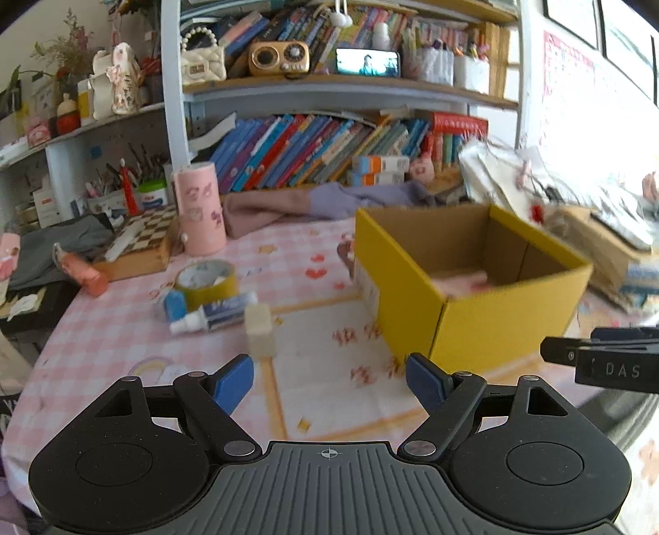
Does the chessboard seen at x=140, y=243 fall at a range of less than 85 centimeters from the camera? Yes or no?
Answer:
yes
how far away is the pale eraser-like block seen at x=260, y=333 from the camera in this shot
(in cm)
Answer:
30.9 centimeters
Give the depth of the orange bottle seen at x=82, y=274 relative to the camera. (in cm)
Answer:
40.3 centimeters
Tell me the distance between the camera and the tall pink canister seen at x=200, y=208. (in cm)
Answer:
49.2 centimeters
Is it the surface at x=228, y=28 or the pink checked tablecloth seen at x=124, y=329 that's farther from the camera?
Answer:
the surface at x=228, y=28
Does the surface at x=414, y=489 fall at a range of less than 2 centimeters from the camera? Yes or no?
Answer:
no
